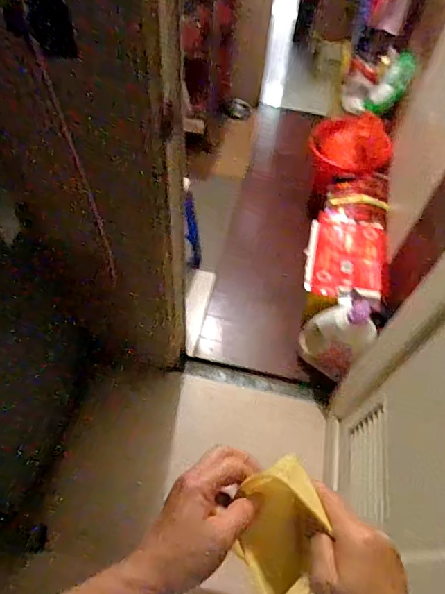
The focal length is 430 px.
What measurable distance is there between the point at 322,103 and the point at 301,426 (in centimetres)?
202.7

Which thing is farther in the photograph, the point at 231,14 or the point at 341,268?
the point at 231,14

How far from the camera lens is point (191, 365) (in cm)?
157.7

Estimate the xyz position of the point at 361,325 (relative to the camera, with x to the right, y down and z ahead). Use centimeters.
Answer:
(41.6, 8.6, 127.6)

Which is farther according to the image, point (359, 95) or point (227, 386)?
point (359, 95)

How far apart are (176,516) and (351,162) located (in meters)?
1.543

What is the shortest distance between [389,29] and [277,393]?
1.631m

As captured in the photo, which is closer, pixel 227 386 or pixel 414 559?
pixel 414 559

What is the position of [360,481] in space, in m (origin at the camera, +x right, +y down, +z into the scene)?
(0.346, 0.461, 1.068)

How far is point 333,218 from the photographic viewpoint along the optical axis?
5.139ft

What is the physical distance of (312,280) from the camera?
1.418 m

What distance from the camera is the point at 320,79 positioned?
2576 millimetres

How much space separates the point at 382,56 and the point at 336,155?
0.634 meters

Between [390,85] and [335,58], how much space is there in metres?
0.722

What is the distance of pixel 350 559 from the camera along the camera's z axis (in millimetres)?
297

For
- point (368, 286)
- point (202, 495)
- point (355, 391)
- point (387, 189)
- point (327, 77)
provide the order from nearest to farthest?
1. point (202, 495)
2. point (355, 391)
3. point (368, 286)
4. point (387, 189)
5. point (327, 77)

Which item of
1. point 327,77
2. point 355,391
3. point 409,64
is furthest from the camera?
point 327,77

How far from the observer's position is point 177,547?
0.325 m

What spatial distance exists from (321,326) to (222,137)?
1154 mm

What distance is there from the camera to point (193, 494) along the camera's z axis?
342 millimetres

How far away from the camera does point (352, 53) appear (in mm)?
2020

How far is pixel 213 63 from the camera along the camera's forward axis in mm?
1866

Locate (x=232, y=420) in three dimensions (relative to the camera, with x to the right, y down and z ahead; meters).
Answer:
(0.036, 0.441, 1.522)
